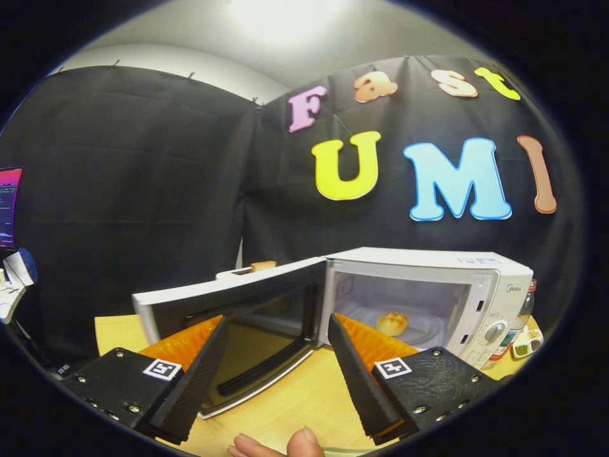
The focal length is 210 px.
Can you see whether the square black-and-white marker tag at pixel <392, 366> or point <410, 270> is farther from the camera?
point <410, 270>

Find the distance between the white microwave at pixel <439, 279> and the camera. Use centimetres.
26.0cm

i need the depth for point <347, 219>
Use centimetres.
76.3cm

